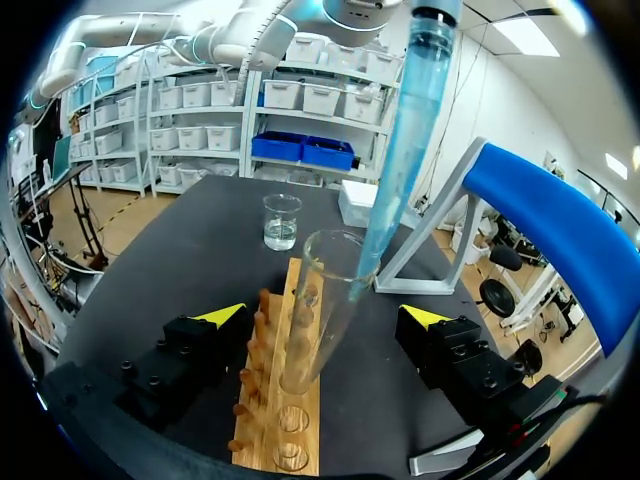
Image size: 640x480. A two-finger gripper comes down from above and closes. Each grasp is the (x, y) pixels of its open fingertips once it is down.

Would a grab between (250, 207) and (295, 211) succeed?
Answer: No

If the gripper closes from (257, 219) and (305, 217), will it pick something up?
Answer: Yes

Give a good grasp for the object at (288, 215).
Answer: [[257, 215], [305, 219]]

